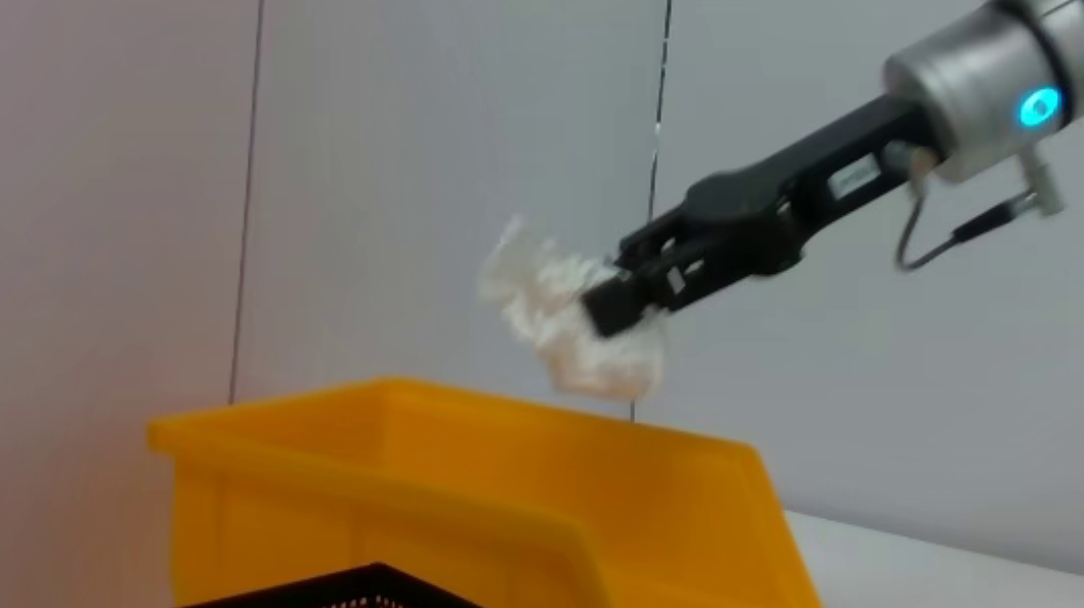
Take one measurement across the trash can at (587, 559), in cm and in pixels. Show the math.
True size ≈ 24.6 cm
Endpoints: (175, 478), (819, 605)
Apparent size = √((819 − 175)² + (605 − 478)²) = 656 px
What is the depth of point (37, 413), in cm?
47.6
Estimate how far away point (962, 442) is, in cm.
82.3
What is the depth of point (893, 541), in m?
0.810
